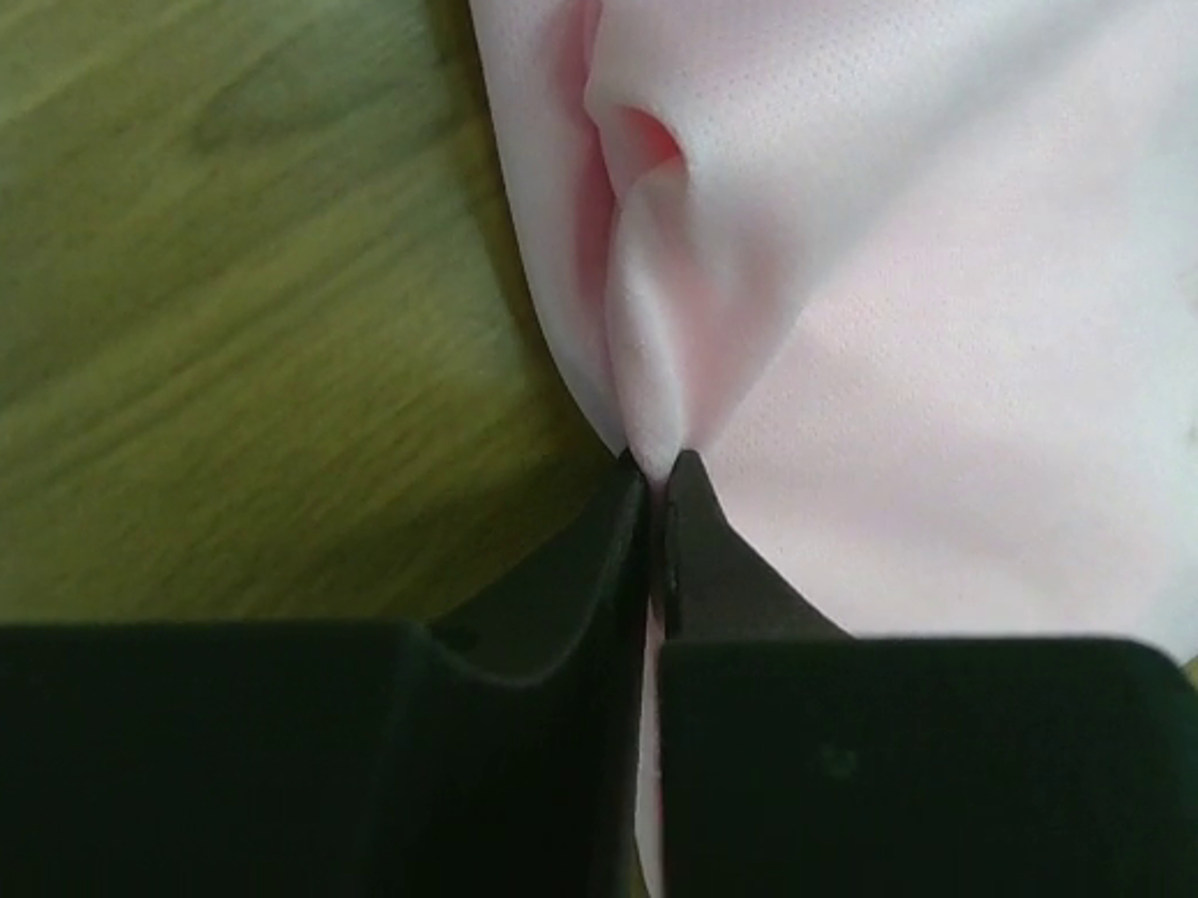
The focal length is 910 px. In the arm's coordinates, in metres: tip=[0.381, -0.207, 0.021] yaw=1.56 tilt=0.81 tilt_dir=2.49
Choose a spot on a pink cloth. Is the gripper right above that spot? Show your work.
Pink cloth: pixel (991, 211)
Spot straight below the gripper: (657, 468)
Offset right in the image ≈ 0.064 m
Offset up in the image ≈ 0.040 m
Image right, in the arm's axes = (cos(yaw), sin(yaw)) = (cos(1.56), sin(1.56)) = (0.011, 1.000)
Image up, in the arm's axes = (-sin(yaw), cos(yaw)) = (-1.000, 0.011)
Move = offset right * image right + offset up * image up = 0.064 * (0.011, 1.000) + 0.040 * (-1.000, 0.011) = (-0.039, 0.064) m
Goal = tip + move = (0.381, -0.207) + (-0.039, 0.064) = (0.342, -0.143) m
Distance to move = sqrt((-0.039)^2 + 0.064^2) = 0.075 m
Lined up (within 0.02 m)? 0.075 >= 0.02, so no
